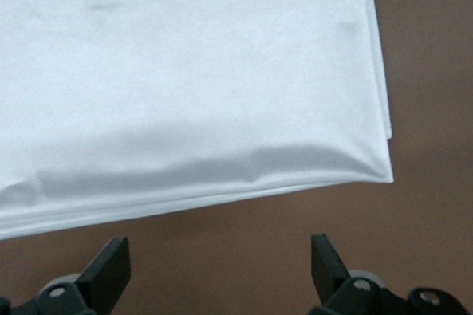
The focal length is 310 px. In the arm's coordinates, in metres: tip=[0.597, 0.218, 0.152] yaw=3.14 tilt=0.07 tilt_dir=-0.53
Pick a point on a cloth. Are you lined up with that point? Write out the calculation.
Cloth: at (170, 73)
Going straight down, the gripper lands at: (238, 175)
Error right in the image ≈ -0.066 m
Error up in the image ≈ 0.102 m
Image right, in the arm's axes = (cos(yaw), sin(yaw)) = (cos(3.14), sin(3.14)) = (-1.000, 0.002)
Image up, in the arm's axes = (-sin(yaw), cos(yaw)) = (-0.002, -1.000)
Move = error right × image right + error up × image up = -0.066 × (-1.000, 0.002) + 0.102 × (-0.002, -1.000) = (0.066, -0.102) m
Target = tip + move = (0.597, 0.218) + (0.066, -0.102) = (0.663, 0.116) m
Distance to move = √(0.066² + (-0.102)²) = 0.121 m
Lined up (within 0.02 m)? 0.121 ≥ 0.02, so no
